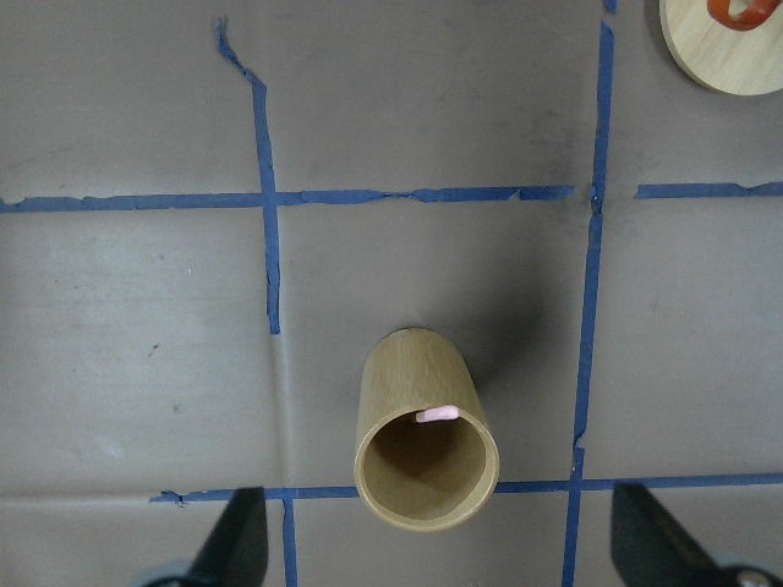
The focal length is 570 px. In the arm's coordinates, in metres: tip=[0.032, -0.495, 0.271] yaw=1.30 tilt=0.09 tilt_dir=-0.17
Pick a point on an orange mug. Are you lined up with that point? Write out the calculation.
Orange mug: pixel (743, 21)
Going straight down, the gripper lands at: (407, 304)
Gap right in the image ≈ 0.167 m
Gap up in the image ≈ 0.167 m
Image right, in the arm's axes = (cos(yaw), sin(yaw)) = (cos(1.30), sin(1.30)) = (0.267, 0.964)
Image up, in the arm's axes = (-sin(yaw), cos(yaw)) = (-0.964, 0.267)
Move = gap right * image right + gap up * image up = 0.167 * (0.267, 0.964) + 0.167 * (-0.964, 0.267) = (-0.116, 0.206) m
Target = tip + move = (0.032, -0.495) + (-0.116, 0.206) = (-0.084, -0.289) m
Length of the move = sqrt((-0.116)^2 + 0.206^2) = 0.236 m
Lined up (within 0.02 m)? 0.236 >= 0.02, so no
